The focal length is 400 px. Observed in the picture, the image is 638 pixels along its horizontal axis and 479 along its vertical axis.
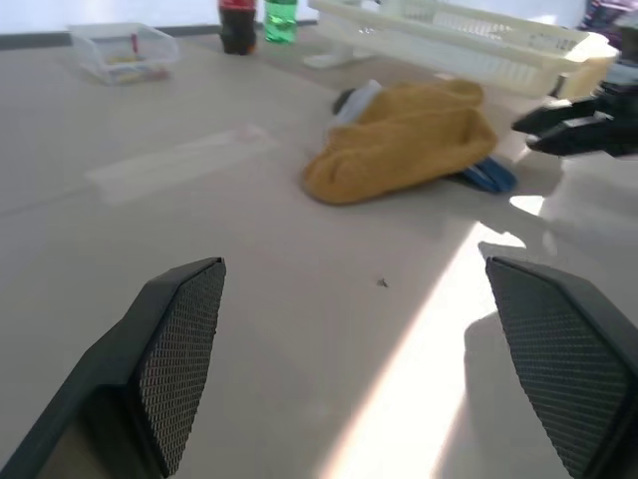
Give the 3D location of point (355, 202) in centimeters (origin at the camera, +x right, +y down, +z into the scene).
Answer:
(3.0, -3.4, 33.6)

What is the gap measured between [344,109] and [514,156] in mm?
207

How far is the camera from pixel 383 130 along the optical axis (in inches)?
14.74

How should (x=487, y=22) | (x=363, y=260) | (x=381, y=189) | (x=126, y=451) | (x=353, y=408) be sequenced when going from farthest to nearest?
(x=487, y=22) > (x=381, y=189) > (x=363, y=260) > (x=353, y=408) > (x=126, y=451)

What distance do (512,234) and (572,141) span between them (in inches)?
3.92

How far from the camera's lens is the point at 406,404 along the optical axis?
0.193m

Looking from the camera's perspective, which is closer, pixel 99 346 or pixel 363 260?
pixel 99 346

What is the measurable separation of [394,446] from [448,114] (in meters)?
0.308

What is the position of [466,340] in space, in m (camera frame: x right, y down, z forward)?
(0.085, 0.057, 0.228)

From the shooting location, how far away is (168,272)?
0.084 m

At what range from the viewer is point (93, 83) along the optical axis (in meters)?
0.485

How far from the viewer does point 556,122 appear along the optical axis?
0.383m

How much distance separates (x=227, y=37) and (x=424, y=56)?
1.075ft

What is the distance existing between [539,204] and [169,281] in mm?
381

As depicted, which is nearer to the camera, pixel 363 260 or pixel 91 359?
pixel 91 359

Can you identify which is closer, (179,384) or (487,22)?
(179,384)

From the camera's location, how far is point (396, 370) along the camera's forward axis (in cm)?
20.7

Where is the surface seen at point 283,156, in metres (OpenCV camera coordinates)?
(-0.036, -0.085, 0.390)

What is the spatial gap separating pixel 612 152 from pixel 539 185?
0.265 feet

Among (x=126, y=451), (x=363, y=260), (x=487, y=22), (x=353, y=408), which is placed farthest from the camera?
(x=487, y=22)

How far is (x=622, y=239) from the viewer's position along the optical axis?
0.336 m

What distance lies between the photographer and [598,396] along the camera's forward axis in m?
0.062

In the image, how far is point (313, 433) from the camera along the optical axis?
0.176 m
